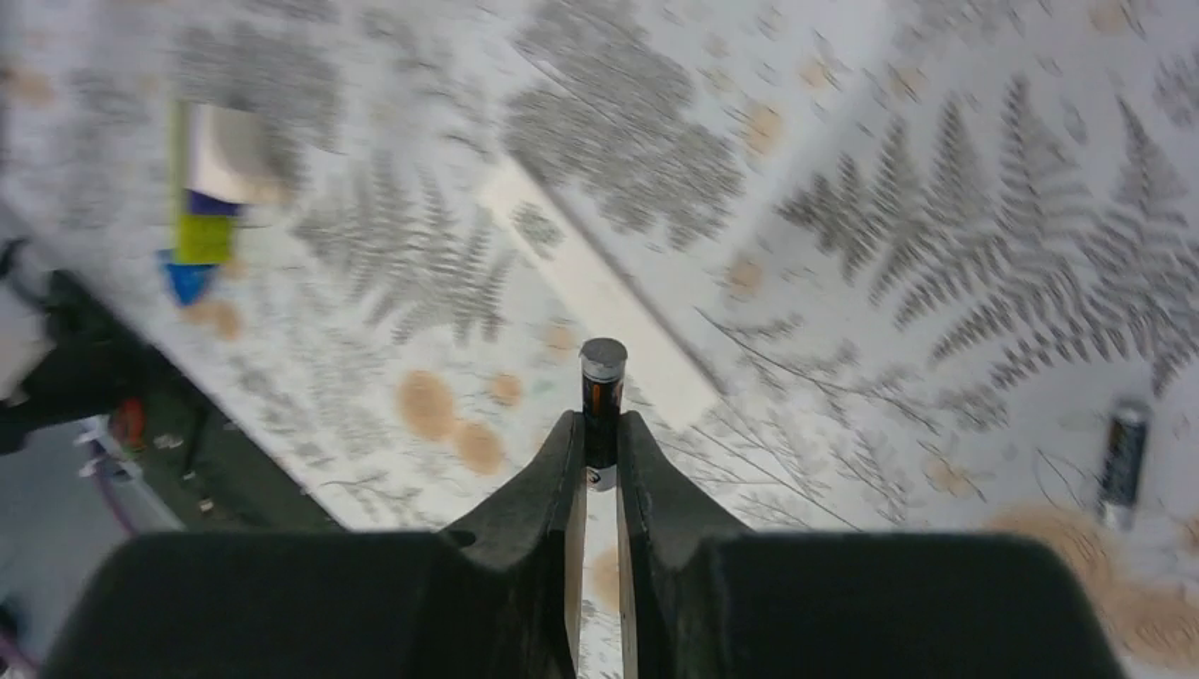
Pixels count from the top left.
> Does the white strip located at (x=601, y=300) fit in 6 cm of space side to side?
Yes.
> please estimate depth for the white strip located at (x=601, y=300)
28.1 cm.
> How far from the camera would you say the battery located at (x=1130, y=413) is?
20.4 cm.
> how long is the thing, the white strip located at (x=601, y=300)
15.3 cm.
